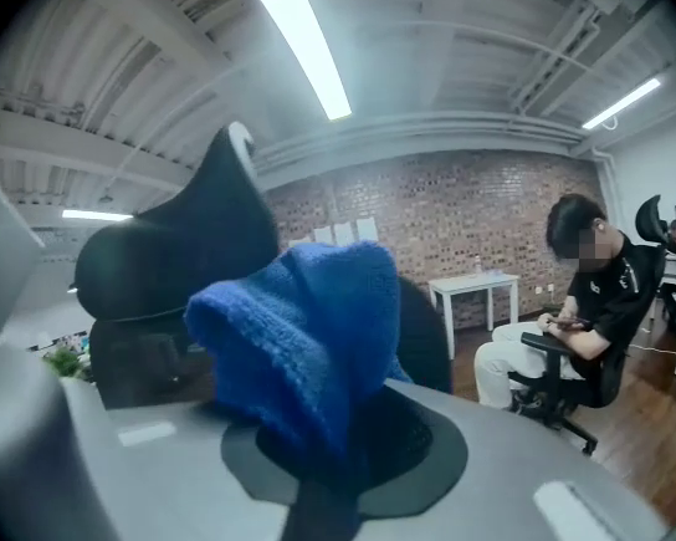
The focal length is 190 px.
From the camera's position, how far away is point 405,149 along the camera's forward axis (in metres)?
2.054

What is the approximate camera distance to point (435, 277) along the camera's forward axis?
6.903ft

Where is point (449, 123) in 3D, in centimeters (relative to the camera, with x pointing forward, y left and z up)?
(164.1, -122.2, 169.2)

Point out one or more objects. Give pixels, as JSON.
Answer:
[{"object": "seated person", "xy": [595, 306]}]

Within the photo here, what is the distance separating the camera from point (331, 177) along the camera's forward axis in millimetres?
2335

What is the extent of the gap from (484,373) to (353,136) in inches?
94.41

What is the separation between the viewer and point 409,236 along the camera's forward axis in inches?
84.75

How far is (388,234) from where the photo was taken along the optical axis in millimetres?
2208

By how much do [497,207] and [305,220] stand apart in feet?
8.213

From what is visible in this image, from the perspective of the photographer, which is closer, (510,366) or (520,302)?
(510,366)

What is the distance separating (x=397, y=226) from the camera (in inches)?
85.82

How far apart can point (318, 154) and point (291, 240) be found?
3.970 feet

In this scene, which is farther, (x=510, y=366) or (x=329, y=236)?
(x=329, y=236)

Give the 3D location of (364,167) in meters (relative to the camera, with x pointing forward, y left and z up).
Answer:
(2.229, -0.326, 1.315)

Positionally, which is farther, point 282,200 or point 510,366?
point 282,200

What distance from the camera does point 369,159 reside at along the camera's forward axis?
7.134 ft

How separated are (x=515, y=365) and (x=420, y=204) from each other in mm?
1990

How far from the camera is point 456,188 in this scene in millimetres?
1987
